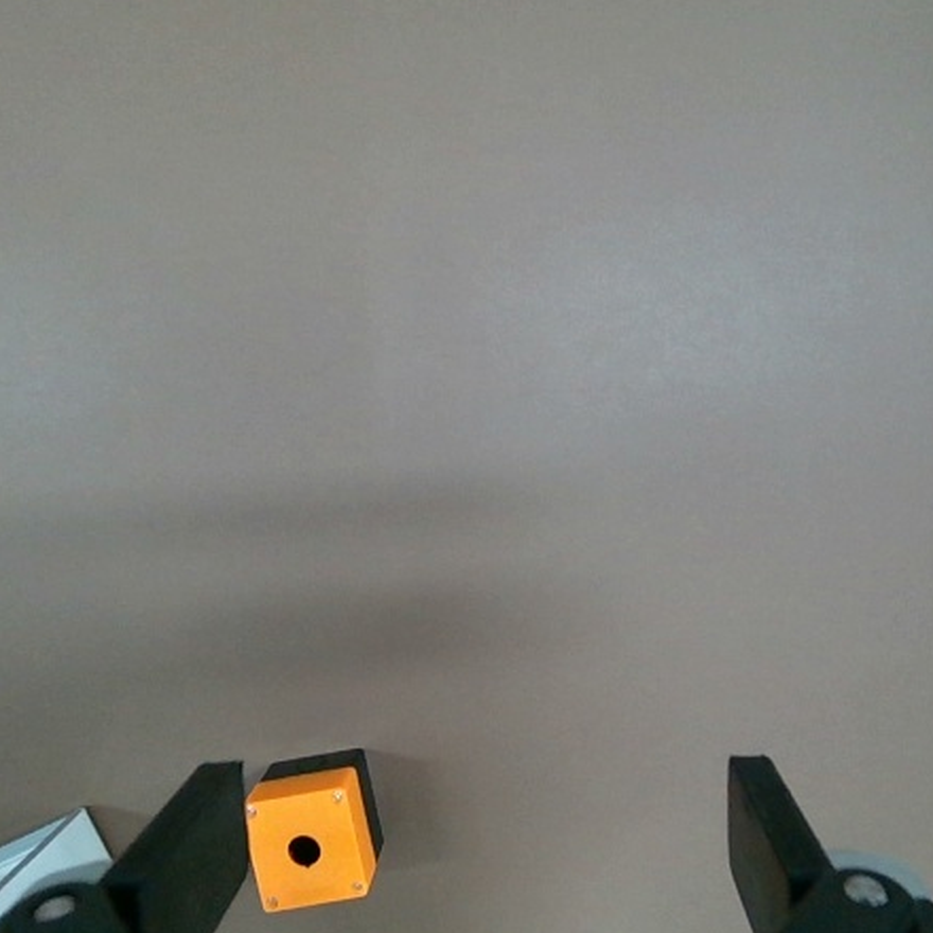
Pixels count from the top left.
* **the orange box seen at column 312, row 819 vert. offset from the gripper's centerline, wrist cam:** down 21.4 centimeters
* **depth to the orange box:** 54.3 centimeters
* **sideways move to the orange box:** left 13.8 centimeters
